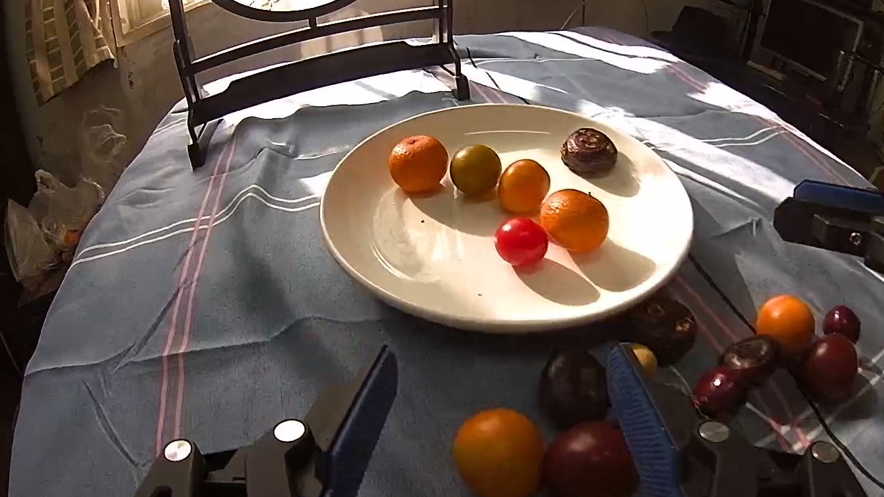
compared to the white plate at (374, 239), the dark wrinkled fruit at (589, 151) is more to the right in this shot.
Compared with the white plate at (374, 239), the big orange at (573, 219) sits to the right in the photo.
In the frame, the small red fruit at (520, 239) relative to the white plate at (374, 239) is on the right.
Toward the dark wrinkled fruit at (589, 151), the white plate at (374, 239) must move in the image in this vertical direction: up.
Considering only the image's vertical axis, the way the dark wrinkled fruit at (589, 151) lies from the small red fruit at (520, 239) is up.
